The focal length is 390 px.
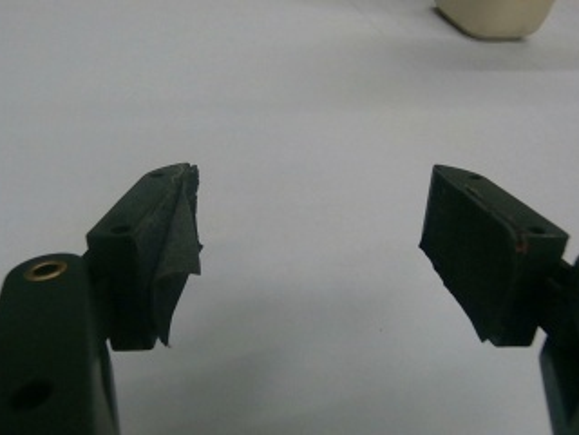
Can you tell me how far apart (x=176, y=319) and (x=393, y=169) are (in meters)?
0.129

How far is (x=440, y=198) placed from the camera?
104 mm

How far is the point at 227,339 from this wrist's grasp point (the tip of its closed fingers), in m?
0.055

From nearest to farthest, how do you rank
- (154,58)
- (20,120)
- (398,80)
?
(20,120) → (154,58) → (398,80)

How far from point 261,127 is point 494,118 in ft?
0.513

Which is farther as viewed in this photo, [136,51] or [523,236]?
[136,51]

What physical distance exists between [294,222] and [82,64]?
0.154 m

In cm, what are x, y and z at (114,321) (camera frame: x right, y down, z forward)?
(-3.6, 2.1, 8.0)

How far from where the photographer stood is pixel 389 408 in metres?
0.121

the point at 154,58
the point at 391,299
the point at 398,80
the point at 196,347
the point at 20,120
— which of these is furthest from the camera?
the point at 398,80

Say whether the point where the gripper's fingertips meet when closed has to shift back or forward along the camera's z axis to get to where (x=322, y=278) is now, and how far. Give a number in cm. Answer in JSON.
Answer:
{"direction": "forward", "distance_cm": 4.2}

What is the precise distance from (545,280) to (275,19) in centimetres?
28.1

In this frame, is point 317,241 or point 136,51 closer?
point 317,241

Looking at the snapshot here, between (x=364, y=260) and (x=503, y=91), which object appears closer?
(x=364, y=260)

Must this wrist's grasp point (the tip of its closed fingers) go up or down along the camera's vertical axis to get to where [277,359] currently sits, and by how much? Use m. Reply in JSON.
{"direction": "down", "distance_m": 0.050}

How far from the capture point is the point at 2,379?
2.02 inches

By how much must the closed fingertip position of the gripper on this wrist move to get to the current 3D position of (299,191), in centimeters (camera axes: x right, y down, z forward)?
(-0.1, -0.7, 7.1)

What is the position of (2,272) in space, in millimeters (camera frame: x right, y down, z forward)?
(-95, 18, 130)

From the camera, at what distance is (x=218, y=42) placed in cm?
25.9

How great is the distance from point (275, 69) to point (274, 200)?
0.375 feet

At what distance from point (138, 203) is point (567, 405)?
0.091 m

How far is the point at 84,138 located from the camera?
0.583ft

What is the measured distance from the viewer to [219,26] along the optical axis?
27.5cm

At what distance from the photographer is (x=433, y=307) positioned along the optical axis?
0.489 ft

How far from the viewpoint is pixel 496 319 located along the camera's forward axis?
0.274 feet

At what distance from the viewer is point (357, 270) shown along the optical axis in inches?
6.07

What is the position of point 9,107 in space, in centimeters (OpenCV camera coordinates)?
(-13.1, -5.2, 18.4)
